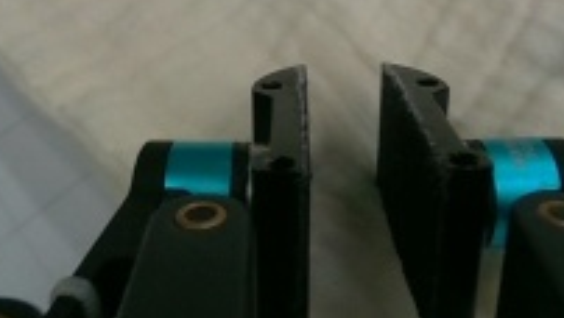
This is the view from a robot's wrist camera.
<question>Estimate depth: point (378, 68). Answer in centimetres.</question>
<answer>12.2 centimetres.</answer>
<question>Distance of point (43, 107) from the lens? Answer in centimetres.</question>
<answer>12.6 centimetres.</answer>
<question>From where this photo was taken, how far away is point (526, 79)? Answer in centimetres.</question>
<answer>11.8 centimetres.</answer>
<question>Quick one: depth of point (344, 4)? Answer in centimetres.</question>
<answer>12.9 centimetres.</answer>
